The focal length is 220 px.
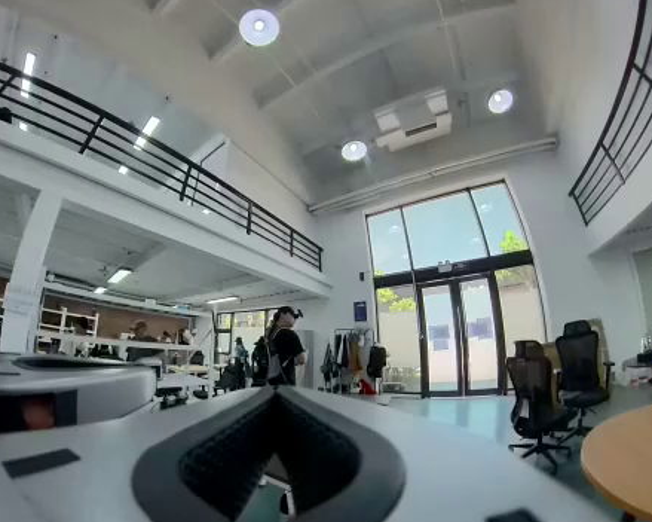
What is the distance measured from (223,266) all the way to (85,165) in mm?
2678

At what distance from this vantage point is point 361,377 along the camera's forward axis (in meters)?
4.346

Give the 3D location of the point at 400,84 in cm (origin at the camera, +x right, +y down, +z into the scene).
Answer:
(167.6, -362.0, 404.8)

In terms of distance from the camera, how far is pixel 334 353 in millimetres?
4610

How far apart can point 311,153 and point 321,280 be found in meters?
3.273

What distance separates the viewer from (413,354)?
4586mm

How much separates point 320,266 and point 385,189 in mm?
2490

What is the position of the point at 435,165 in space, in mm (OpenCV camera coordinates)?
(2527, -2127, 4838)

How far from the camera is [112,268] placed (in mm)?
3128

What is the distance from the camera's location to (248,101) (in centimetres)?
423.0

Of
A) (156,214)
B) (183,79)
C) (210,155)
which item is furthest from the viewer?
(210,155)

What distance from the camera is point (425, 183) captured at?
5184 mm

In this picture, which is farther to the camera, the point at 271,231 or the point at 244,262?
the point at 271,231

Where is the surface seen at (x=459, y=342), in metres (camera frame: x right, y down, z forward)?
(2.789, 1.601, 4.259)

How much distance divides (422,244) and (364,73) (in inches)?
150.64

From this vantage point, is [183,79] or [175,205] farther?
[183,79]

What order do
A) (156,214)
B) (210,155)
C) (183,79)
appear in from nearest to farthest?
(156,214), (183,79), (210,155)

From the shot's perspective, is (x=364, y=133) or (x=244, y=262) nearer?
(x=244, y=262)

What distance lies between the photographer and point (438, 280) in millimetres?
4806

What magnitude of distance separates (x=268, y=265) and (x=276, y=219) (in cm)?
116.5

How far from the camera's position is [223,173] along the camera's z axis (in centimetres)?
354.8

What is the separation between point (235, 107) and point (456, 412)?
273.08 inches

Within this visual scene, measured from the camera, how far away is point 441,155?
16.203ft
